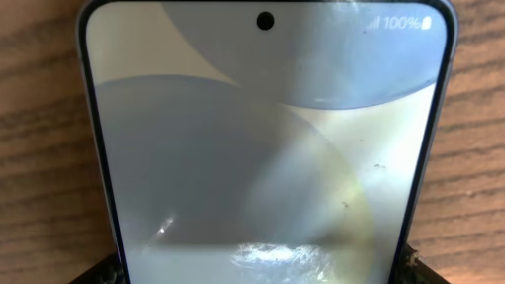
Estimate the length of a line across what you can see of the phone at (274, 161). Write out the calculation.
Actual size: about 7.3 cm
Endpoints: (100, 163), (425, 161)
Apparent size = sqrt((425 - 100)^2 + (163 - 161)^2) = 325 px
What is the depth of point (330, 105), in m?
0.07
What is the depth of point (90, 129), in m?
0.08
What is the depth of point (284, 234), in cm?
8.1
